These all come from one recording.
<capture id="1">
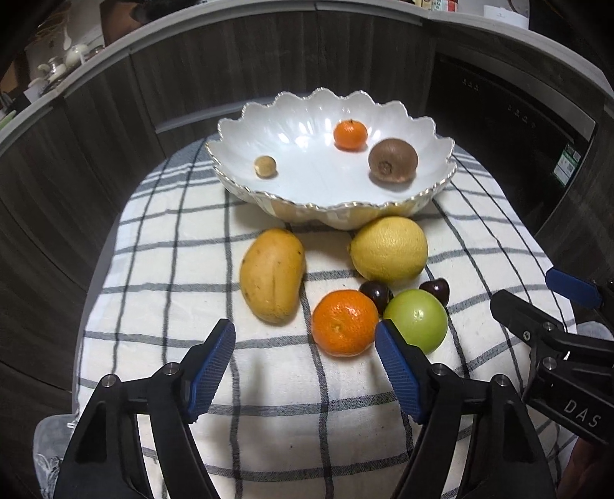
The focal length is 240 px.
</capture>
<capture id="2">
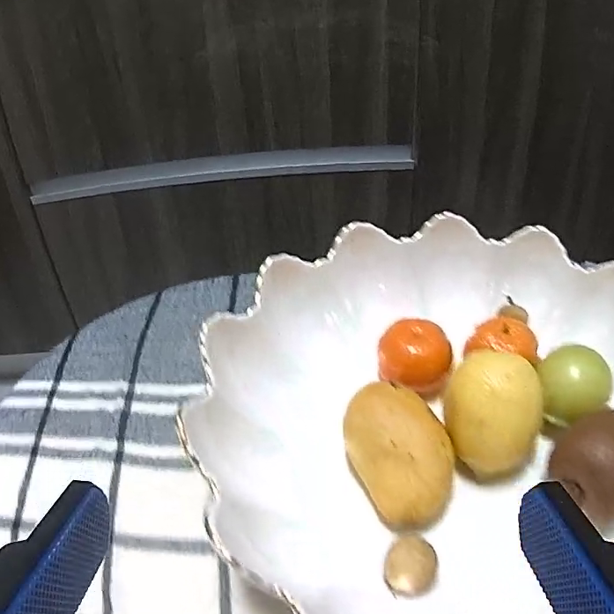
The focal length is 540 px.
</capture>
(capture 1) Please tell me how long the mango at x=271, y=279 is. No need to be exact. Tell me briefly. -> The object referred to as the mango at x=271, y=279 is roughly 3 inches long.
